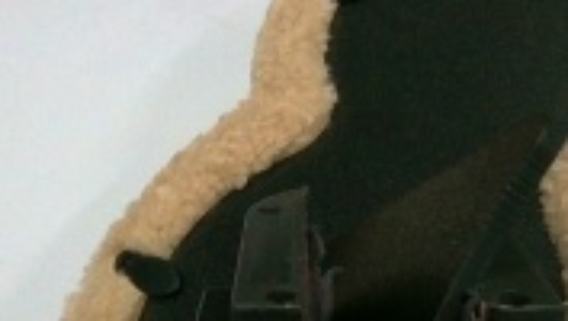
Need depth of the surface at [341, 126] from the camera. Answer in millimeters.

The distance from the camera to the surface at [341, 126] is 157 mm.

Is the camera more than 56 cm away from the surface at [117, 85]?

No.

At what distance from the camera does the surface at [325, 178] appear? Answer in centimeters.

The surface at [325, 178] has a depth from the camera of 15 cm.

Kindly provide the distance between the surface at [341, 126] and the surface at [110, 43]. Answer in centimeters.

Measured in 3D, the distance from the surface at [341, 126] to the surface at [110, 43] is 20 cm.

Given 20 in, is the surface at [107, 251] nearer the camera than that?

Yes.

